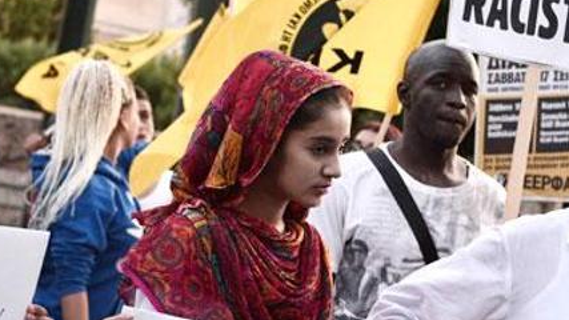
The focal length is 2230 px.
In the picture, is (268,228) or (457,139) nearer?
(268,228)

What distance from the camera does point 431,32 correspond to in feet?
50.3

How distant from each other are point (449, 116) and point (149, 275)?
2009mm

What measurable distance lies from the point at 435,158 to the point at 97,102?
178 cm

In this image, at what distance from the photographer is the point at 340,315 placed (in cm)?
650

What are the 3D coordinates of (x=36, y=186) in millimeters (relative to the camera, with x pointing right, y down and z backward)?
(-920, 97, -8255)

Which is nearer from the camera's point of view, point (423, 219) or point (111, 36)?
point (423, 219)

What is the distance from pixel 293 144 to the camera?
528cm

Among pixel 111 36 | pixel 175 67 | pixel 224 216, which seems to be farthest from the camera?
pixel 111 36

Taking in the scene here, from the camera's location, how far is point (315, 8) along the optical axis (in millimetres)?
8910

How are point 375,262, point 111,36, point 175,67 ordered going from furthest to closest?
1. point 111,36
2. point 175,67
3. point 375,262

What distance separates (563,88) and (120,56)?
3.63m

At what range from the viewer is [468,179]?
6.89 metres

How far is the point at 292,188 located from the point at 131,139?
3.49 meters

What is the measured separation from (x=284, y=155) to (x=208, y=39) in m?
4.01

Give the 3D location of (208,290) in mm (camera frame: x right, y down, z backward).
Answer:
(-174, 299, -5122)

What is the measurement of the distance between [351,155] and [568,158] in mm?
2987

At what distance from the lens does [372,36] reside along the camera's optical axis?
8466 millimetres

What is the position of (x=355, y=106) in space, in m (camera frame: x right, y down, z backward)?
(0.25, -0.19, -8.04)

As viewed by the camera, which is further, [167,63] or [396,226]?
[167,63]

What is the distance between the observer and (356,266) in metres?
6.52

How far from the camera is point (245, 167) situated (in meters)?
5.23

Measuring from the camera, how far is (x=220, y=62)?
8977 mm
